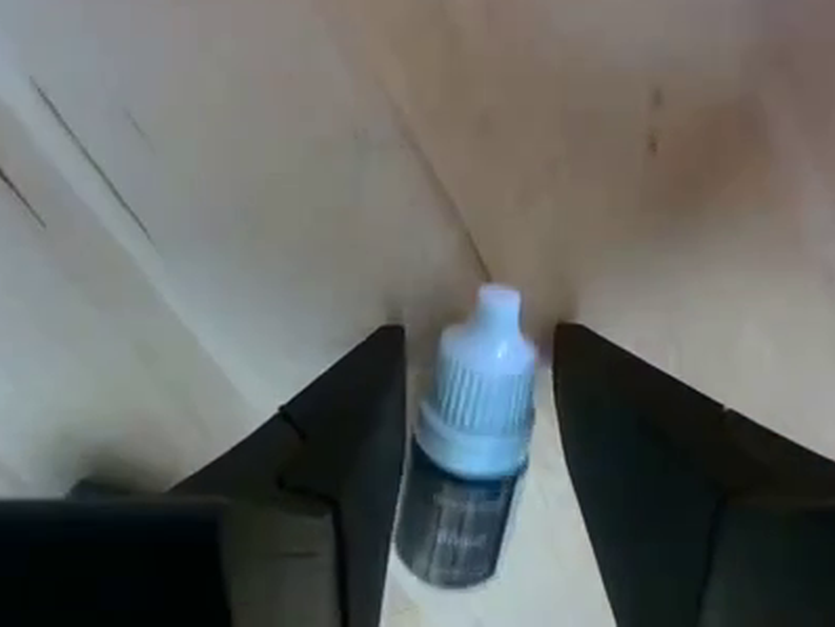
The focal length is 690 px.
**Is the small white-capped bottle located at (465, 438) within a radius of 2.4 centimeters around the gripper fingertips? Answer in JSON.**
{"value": true}

